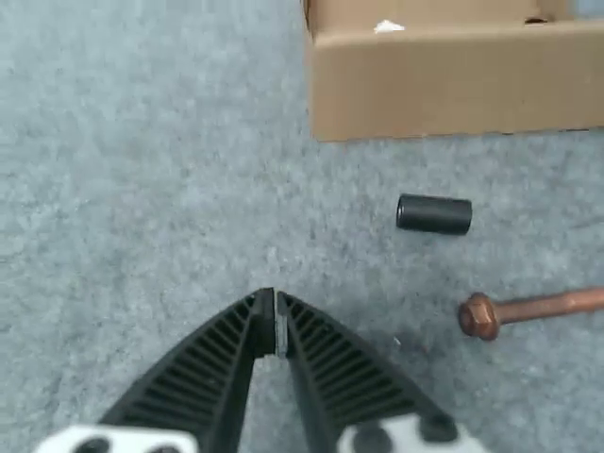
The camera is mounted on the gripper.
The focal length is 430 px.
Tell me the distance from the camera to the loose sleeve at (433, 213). It's 0.212m away.
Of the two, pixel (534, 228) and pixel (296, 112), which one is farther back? Pixel (296, 112), it's more distant.
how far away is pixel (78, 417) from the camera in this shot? Roughly 0.176m from the viewpoint.
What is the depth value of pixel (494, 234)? Roughly 0.221m from the viewpoint.
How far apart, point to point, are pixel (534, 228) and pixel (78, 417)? I get 0.232m.
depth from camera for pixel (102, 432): 0.072m.
